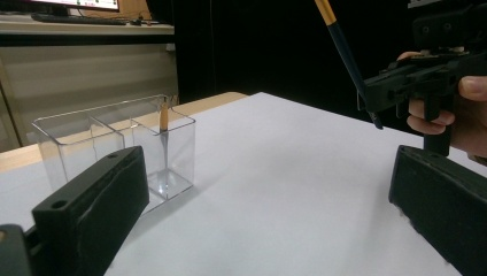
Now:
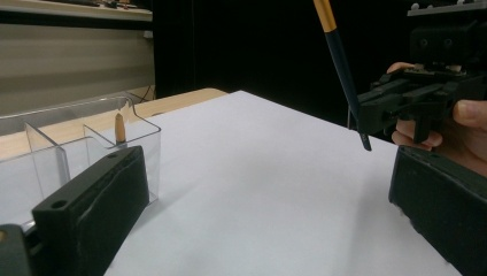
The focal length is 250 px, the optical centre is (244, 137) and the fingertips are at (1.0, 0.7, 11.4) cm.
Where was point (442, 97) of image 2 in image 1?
[444, 74]
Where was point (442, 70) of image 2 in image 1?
[446, 52]
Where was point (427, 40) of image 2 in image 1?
[429, 27]
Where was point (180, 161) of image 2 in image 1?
[211, 154]
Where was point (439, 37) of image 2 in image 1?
[438, 23]
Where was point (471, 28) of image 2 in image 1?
[467, 10]
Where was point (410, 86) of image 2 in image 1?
[416, 70]
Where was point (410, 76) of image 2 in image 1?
[416, 61]
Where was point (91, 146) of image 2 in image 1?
[141, 132]
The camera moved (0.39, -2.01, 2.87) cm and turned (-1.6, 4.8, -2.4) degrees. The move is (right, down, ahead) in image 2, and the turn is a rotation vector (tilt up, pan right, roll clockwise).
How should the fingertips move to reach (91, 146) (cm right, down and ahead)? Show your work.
Match in image 1: (141, 132)
Lens distortion: small
With the camera's turn undone = (141, 132) rotated by (1.6, -4.8, 2.4) degrees = (116, 120)
Shift in y = 120 − 146 = -26 px
Pixels from centre = 120 − 137 = -17 px
Depth = (focal length × move down − pixels from centre × move ahead) / shift = (250 × (-2.01) − (-17) × 2.87) / (-26) = (-502.5 − (-48.79)) / (-26) = -453.71 / (-26) = 17.5 cm
Right of the camera = (x − centre x) × depth / focal length = (91 − 244) × 17.5 / 250 = -10.7 cm
Down from the camera = (y − centre y) × depth / focal length = (146 − 137) × 17.5 / 250 = 0.6 cm
From the fingertips = (right, down, depth) − fingertips = (-10.7, 0.6, 17.5) − (1.0, 0.7, 11.4) = (-11.7, -0.1, 6.1) cm
Between the fingers? no
